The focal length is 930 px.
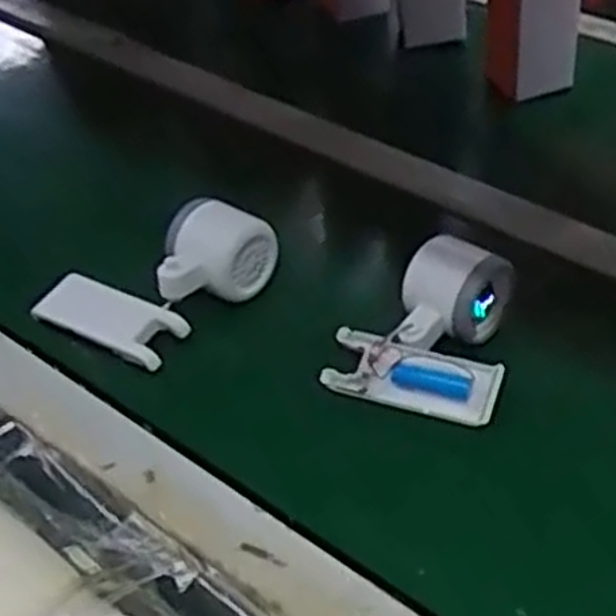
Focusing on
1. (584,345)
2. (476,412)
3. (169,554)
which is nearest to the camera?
(169,554)

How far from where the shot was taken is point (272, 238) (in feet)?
2.066

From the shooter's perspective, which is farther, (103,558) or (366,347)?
(366,347)

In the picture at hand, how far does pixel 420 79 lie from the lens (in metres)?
0.995

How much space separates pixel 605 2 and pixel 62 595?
0.873 m

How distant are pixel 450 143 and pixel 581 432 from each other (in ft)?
1.097

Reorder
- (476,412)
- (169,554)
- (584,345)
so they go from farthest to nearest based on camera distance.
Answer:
(584,345), (476,412), (169,554)

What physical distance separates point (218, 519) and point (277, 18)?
737 mm

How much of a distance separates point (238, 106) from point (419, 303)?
0.358 m

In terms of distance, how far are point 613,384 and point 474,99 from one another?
0.323 m

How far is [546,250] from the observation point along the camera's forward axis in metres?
0.668

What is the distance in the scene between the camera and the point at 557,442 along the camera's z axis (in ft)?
2.442

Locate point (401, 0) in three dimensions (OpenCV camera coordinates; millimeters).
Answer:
(100, -317, 985)

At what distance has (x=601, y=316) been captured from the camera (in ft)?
2.333

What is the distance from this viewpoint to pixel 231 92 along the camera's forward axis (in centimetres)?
87.0

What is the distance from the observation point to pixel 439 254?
0.589 m

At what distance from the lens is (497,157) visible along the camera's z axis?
2.959 feet

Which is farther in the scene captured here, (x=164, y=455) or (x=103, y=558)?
(x=164, y=455)

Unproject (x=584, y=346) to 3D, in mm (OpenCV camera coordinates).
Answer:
(220, 31, 721)

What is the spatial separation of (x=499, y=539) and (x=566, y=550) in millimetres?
58

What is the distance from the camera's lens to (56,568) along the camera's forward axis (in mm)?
471

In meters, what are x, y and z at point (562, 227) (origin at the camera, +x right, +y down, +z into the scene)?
(0.193, -0.061, 0.695)

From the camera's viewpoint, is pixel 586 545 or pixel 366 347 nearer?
pixel 366 347
